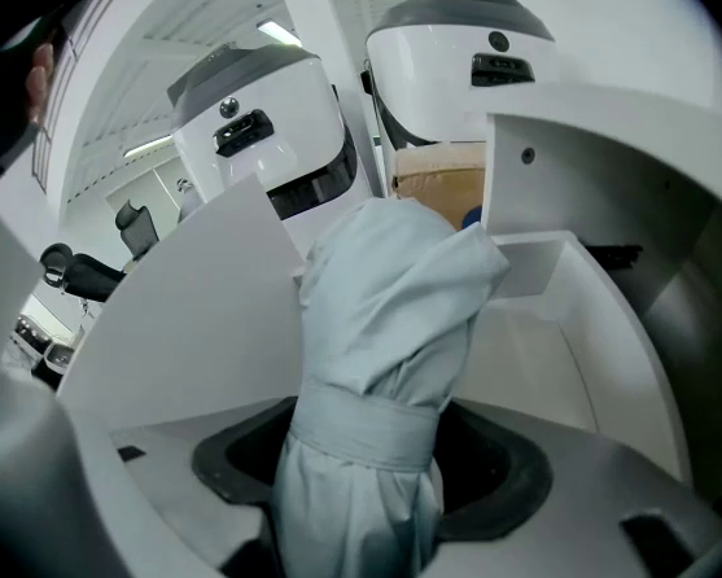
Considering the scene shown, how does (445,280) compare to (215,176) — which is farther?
(215,176)

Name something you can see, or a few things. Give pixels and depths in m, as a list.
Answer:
- umbrella (384,311): 0.071 m

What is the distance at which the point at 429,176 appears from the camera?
9.13 inches

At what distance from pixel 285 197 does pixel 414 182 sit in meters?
0.414

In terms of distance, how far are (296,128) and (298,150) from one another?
5.8 cm

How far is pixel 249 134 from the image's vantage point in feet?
1.303

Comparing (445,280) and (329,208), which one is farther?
(329,208)

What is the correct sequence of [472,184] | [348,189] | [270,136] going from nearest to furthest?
[472,184], [270,136], [348,189]

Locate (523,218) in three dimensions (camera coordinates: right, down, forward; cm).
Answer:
(15.8, -7.2, 15.3)

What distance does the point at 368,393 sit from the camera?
66 millimetres

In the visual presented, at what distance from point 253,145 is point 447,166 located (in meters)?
0.497

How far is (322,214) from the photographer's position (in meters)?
0.563

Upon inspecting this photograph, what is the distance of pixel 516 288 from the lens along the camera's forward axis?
187mm

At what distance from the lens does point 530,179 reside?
0.409 feet

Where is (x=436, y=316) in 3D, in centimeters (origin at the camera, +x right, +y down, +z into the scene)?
(2.8, 1.0, 6.9)

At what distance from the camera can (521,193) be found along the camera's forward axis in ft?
0.447

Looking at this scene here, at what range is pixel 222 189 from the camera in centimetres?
46.7

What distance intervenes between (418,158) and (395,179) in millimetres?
62
